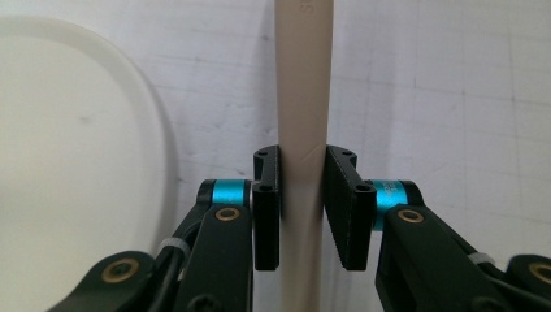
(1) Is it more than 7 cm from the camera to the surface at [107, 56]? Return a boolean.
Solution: True
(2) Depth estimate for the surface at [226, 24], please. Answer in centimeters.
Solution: Roughly 17 cm.
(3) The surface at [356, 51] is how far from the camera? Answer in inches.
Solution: Roughly 6 in.
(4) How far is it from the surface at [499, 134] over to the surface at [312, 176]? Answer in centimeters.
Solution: Roughly 11 cm.
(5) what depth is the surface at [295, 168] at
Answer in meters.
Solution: Roughly 0.09 m.
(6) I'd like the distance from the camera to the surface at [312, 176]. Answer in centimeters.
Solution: Roughly 9 cm.
